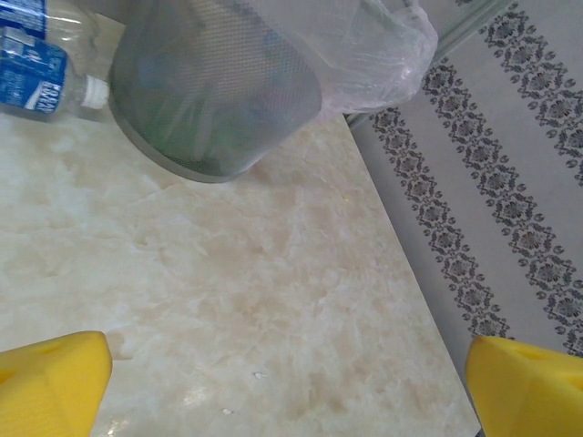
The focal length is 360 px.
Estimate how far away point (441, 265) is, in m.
0.722
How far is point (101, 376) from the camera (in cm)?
9.1
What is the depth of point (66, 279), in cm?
30.1
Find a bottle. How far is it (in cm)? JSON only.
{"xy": [41, 82], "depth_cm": 31.0}
